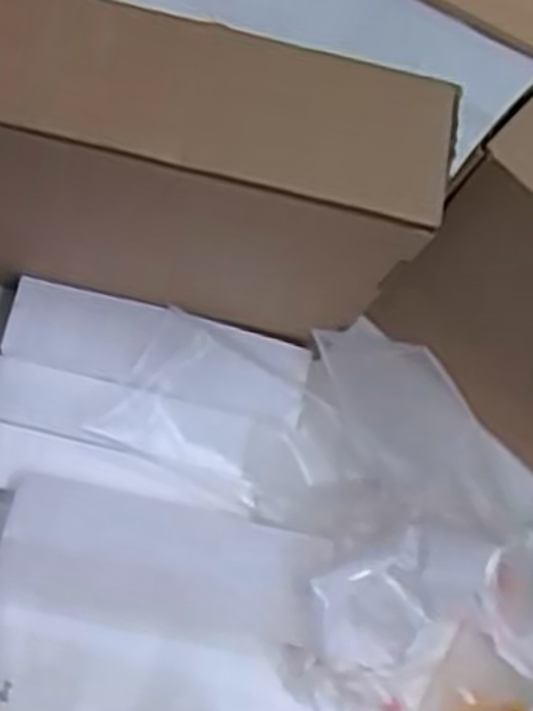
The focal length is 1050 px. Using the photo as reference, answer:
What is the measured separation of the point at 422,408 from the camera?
665 mm

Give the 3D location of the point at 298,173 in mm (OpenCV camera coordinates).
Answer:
(14, -80, 460)

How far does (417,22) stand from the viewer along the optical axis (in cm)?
80.9

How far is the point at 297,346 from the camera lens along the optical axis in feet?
2.261

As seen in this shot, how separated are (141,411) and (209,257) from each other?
143 millimetres

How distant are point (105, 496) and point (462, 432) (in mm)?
228

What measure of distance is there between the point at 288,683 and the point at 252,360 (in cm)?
19.9

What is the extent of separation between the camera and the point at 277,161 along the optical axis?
460mm

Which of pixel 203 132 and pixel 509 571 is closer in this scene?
pixel 203 132

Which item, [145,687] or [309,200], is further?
[145,687]

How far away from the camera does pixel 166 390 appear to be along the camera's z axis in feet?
2.264

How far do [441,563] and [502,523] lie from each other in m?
0.090

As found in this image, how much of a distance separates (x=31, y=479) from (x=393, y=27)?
44.5cm

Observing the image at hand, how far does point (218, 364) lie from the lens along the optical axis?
0.683 m

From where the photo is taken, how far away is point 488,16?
31.32 inches

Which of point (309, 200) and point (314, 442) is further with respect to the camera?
point (314, 442)

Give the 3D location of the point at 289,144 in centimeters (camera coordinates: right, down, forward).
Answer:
(1.0, -9.4, 46.4)

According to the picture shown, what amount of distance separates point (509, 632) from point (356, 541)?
0.106m

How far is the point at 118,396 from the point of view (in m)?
0.683

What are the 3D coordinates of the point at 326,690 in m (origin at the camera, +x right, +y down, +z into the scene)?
(0.036, 0.202, 0.673)

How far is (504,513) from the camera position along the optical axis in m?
0.679
